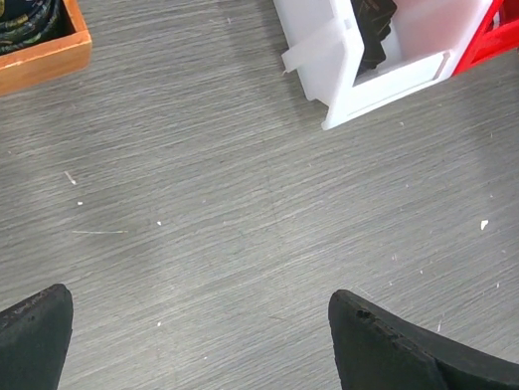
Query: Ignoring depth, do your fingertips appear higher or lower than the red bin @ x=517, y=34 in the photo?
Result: lower
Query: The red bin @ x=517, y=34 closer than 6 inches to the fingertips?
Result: nope
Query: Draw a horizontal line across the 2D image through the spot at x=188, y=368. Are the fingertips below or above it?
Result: above
